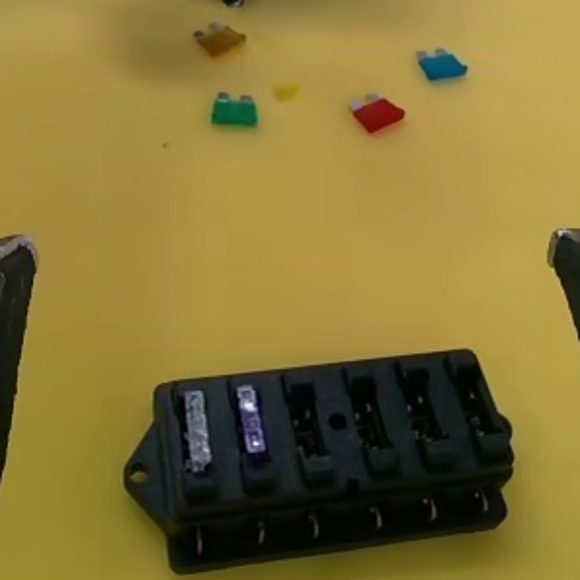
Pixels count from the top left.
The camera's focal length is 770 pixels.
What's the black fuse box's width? 1.9 inches
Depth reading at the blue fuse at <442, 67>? 13.6 inches
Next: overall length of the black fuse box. 4.1 inches
